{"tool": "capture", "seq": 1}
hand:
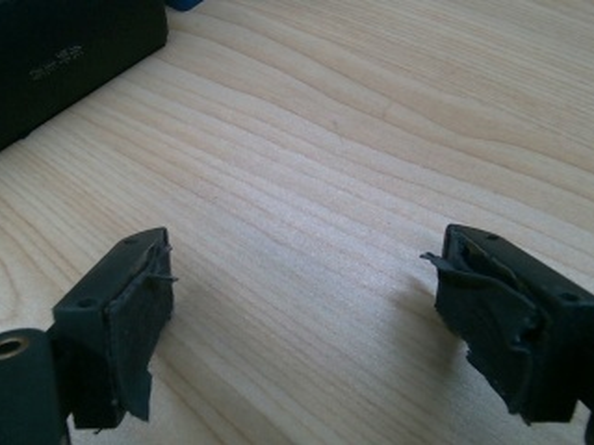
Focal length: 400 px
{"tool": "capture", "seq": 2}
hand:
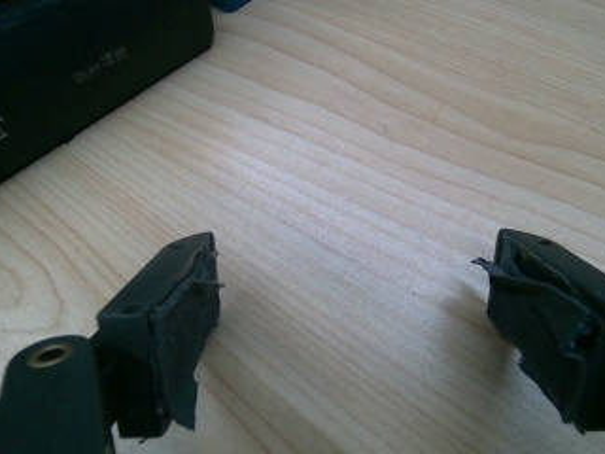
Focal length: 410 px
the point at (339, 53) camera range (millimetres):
153
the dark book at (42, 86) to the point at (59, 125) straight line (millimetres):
14
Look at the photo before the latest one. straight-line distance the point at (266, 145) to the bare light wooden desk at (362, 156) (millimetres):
31
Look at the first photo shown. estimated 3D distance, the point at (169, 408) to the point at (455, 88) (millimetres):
138
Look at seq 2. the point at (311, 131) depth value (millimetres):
135
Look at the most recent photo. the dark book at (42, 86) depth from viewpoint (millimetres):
119
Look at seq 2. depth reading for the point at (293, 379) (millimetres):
97
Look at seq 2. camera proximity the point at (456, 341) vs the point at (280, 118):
point at (456, 341)
